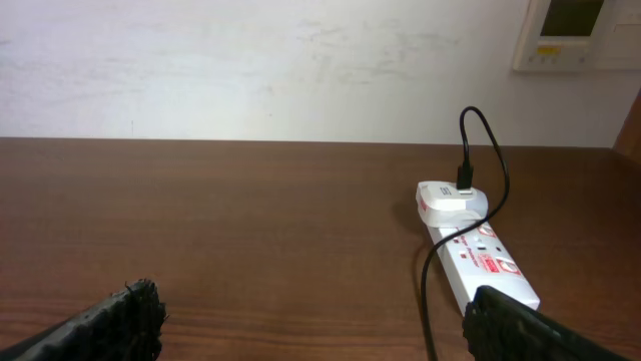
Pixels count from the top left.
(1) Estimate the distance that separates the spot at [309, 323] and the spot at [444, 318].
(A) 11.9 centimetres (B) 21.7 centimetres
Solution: A
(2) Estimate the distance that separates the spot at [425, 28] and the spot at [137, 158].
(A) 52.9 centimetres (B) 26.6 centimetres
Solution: A
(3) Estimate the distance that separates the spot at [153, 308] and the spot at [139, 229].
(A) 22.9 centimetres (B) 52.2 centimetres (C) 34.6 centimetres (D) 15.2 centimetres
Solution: C
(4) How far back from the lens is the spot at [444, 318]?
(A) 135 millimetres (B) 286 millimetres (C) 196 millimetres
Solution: B
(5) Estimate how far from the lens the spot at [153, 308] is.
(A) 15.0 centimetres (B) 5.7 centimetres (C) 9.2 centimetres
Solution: C
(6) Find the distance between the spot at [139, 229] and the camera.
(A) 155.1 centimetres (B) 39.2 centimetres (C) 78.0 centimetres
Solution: B
